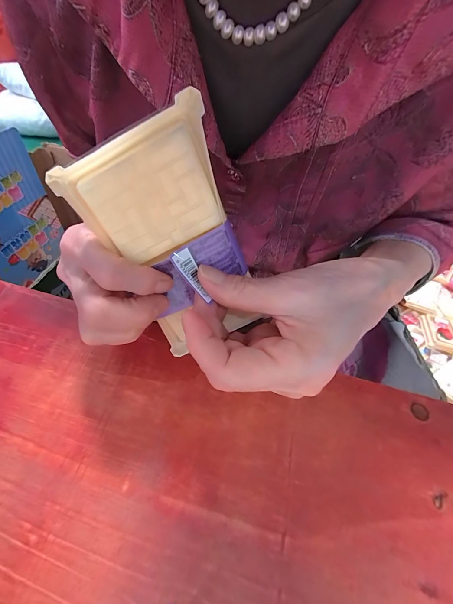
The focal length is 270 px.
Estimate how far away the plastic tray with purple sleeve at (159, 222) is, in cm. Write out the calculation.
Endpoints: (73, 162), (187, 354)
Actual size ≈ 13.1 cm
Size in pixels = √((187 − 73)² + (354 − 162)²) = 223 px
Depth = focal length × actual size ÷ size in pixels = 270 × 13.1 ÷ 223 = 15.9 cm
